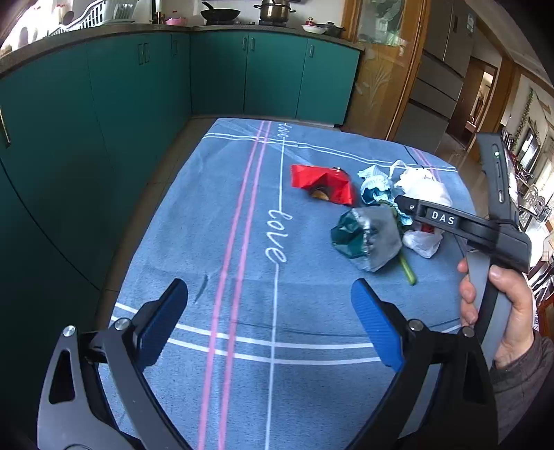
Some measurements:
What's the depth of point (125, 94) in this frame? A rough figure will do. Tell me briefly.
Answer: 56 cm or so.
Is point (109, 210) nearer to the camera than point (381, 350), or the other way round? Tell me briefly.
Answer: That would be point (381, 350).
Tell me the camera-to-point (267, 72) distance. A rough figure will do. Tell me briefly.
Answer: Around 128 cm.
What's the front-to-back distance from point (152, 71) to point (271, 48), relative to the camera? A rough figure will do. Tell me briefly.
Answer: Something like 43 cm.
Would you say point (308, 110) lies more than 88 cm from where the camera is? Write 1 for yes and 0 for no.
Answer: 1
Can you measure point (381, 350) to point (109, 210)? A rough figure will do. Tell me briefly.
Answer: roughly 83 cm
